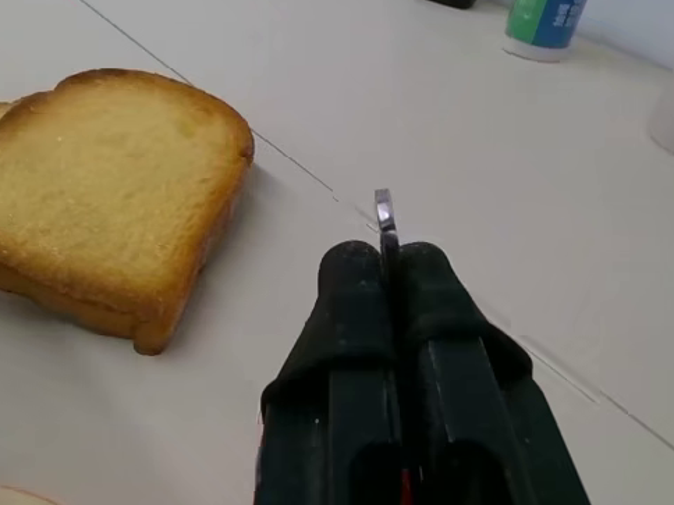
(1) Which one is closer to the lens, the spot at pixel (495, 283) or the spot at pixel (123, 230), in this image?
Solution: spot at pixel (123, 230)
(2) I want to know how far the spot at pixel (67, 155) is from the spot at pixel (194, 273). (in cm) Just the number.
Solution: 8.3
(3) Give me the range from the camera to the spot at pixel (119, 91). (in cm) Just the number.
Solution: 27.8
